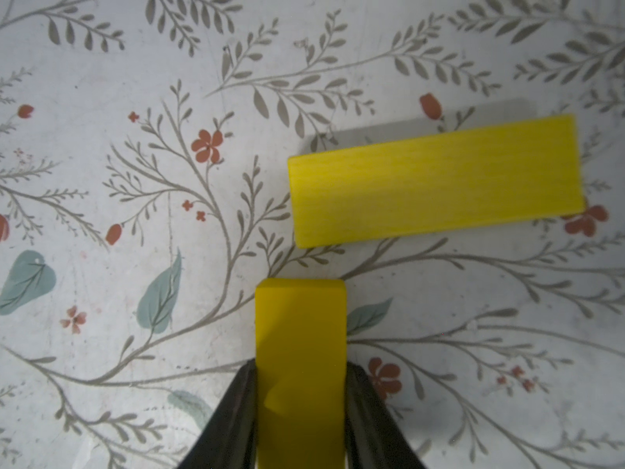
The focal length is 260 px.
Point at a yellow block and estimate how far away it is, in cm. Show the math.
Location: (502, 173)
Edge pixels: (292, 202), (578, 163)
Size in pixels = √((578 − 292)² + (202 − 163)²) = 289 px
Actual size ≈ 8.8 cm
Depth = focal length × actual size / size in pixels = 260 × 8.8 / 289 = 7.9 cm
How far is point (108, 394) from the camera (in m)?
0.108
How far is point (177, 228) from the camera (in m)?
0.105
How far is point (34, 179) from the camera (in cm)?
10.9
